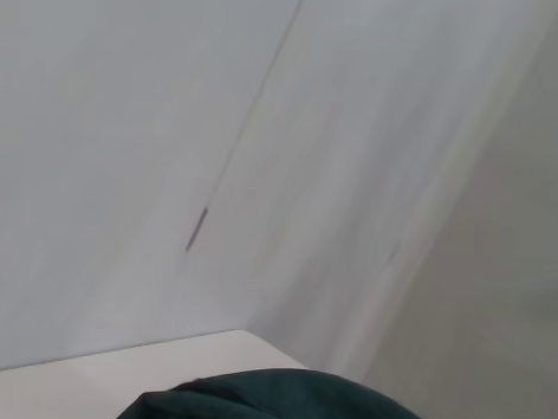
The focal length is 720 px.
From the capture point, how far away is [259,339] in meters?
0.82

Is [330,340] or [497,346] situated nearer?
[330,340]

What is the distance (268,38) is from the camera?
57.4 cm

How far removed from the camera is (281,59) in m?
0.61

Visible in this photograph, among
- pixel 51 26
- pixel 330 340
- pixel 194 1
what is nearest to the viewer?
pixel 51 26

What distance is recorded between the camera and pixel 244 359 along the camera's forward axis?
736 millimetres

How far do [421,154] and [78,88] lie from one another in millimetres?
755

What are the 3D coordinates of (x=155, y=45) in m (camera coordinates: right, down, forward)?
(-0.079, -0.104, 0.460)

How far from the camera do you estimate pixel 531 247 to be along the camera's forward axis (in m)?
1.44

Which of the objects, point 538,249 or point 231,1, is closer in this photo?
point 231,1

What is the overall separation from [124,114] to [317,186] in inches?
14.52

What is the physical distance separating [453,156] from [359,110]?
52.3 cm

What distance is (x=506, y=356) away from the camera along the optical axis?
56.59 inches

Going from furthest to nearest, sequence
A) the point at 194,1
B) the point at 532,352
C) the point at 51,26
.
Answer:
the point at 532,352 → the point at 194,1 → the point at 51,26

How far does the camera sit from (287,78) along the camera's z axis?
63.1 centimetres

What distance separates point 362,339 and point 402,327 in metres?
0.20

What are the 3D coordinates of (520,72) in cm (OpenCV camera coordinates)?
(46.4, -26.2, 143.9)

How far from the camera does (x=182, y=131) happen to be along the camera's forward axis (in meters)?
0.53

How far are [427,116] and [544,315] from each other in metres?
0.60

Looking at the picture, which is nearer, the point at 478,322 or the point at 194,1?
the point at 194,1

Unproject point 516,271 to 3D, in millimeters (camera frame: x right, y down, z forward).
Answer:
(464, 123, 1449)

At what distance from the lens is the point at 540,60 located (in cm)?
147.9

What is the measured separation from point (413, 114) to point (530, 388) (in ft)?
2.36
